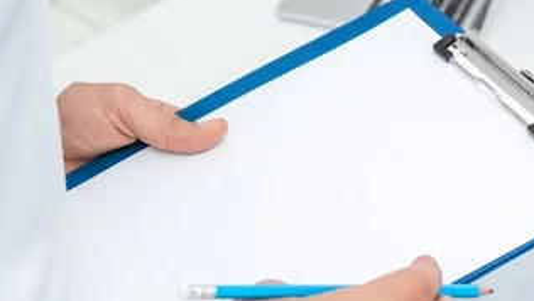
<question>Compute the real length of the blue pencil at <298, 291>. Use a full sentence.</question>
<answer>The actual length of the blue pencil at <298, 291> is close to 18.4 centimetres.</answer>
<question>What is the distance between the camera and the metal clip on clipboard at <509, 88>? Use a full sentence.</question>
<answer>The metal clip on clipboard at <509, 88> is at a depth of 111.9 centimetres.</answer>
